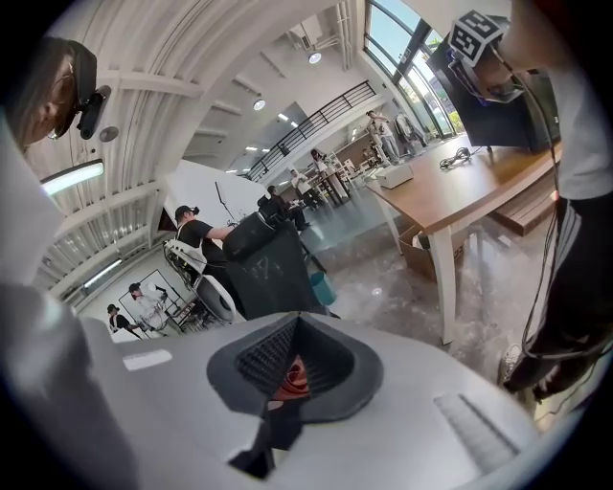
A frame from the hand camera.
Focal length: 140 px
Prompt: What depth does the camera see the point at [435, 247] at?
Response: 319 mm

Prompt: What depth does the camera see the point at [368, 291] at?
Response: 1207 mm

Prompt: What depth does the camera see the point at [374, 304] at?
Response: 1053 mm

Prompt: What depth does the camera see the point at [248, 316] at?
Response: 718 mm

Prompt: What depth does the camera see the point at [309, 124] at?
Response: 4998 mm

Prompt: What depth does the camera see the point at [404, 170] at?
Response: 617 mm

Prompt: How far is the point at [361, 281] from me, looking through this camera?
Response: 1363 mm

